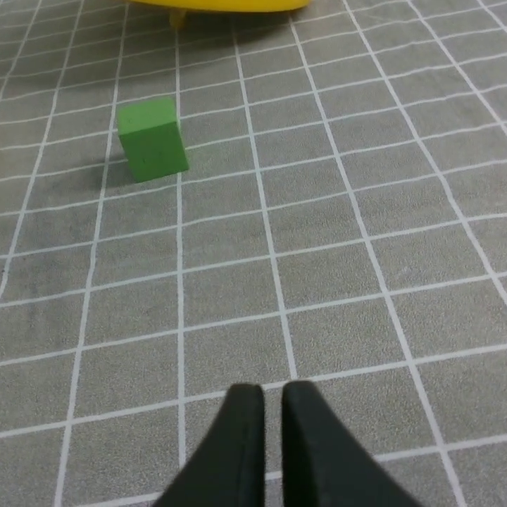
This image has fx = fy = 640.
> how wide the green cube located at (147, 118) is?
1.4 in.
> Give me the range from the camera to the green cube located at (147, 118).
15.1 in.
